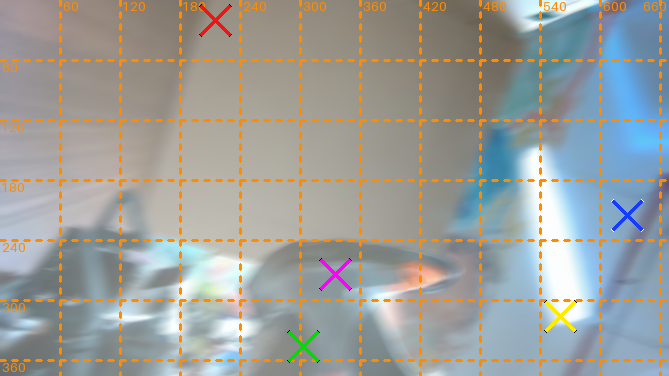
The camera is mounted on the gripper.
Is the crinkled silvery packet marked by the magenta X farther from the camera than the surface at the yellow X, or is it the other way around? It would be the surface at the yellow X.
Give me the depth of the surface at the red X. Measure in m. About 0.81 meters.
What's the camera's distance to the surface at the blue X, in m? Depth: 1.86 meters.
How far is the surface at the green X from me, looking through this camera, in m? About 0.07 meters.
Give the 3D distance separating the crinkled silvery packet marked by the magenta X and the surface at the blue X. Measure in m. It's about 2.40 meters.
